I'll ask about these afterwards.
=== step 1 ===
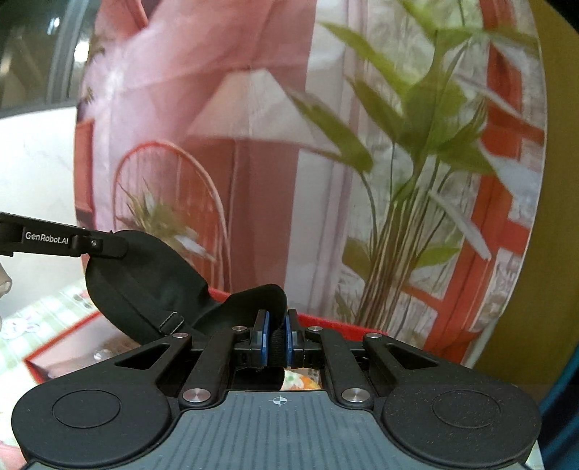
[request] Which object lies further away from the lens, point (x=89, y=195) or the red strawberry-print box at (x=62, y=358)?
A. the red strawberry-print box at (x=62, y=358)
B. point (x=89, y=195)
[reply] B
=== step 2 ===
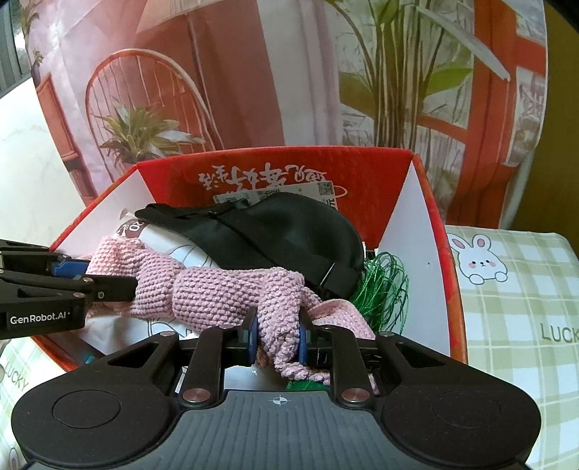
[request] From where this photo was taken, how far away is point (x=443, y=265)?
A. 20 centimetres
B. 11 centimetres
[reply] B
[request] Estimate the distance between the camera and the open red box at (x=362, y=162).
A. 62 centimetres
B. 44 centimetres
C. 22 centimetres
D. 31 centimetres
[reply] C
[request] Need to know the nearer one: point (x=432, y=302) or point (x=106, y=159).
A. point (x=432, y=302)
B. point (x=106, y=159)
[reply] A
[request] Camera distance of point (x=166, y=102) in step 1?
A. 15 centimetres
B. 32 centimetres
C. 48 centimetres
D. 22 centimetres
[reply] C
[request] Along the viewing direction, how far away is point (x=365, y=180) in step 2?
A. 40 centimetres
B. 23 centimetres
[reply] B
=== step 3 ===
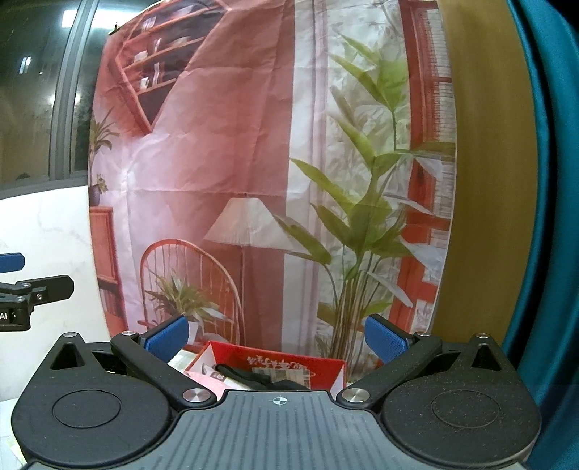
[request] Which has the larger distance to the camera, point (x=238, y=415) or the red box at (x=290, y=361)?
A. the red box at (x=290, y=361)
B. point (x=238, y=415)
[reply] A
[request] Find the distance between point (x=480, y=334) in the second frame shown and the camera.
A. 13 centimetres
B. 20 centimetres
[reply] B
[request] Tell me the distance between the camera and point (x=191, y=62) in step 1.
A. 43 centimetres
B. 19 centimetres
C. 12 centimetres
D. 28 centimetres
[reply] A
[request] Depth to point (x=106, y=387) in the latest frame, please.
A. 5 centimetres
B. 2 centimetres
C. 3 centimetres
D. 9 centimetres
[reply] A
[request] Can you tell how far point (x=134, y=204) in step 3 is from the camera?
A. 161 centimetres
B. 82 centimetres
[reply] B
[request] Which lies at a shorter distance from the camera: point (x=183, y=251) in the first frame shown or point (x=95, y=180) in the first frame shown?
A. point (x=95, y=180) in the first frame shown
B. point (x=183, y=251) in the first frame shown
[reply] B
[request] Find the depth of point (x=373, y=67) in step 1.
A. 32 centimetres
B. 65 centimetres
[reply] A
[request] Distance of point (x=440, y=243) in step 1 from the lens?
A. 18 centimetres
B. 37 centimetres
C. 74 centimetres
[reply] B
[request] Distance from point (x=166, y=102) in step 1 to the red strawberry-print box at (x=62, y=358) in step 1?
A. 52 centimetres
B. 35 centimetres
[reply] A
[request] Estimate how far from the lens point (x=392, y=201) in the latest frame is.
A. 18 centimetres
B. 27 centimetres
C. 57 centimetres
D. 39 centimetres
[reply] C
